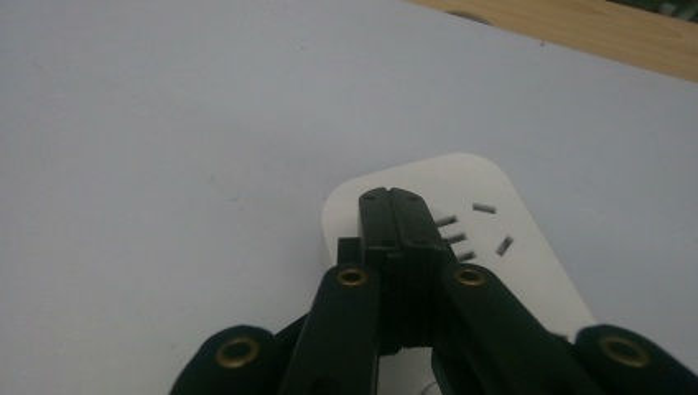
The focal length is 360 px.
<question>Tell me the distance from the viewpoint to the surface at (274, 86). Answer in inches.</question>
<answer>7.2 inches</answer>
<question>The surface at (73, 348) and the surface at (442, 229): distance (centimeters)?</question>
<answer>12.9 centimeters</answer>
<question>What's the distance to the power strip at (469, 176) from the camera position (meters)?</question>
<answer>0.123 meters</answer>
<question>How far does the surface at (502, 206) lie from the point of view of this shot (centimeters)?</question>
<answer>11.8 centimeters</answer>
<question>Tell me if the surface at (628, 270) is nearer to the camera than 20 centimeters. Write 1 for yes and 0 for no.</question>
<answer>1</answer>
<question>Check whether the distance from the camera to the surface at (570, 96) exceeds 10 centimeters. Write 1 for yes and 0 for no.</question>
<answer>1</answer>
